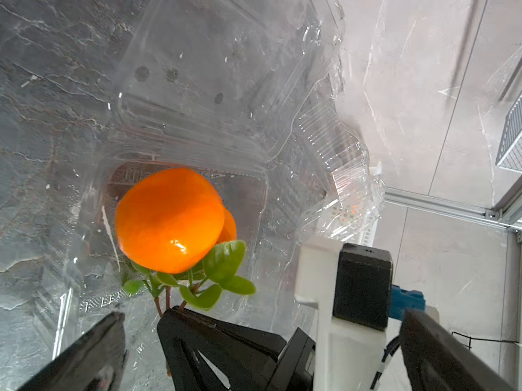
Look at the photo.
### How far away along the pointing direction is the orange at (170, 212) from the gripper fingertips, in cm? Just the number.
6.2

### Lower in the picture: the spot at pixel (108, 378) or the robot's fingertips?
the spot at pixel (108, 378)

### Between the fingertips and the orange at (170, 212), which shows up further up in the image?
the orange at (170, 212)

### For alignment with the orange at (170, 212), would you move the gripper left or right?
left

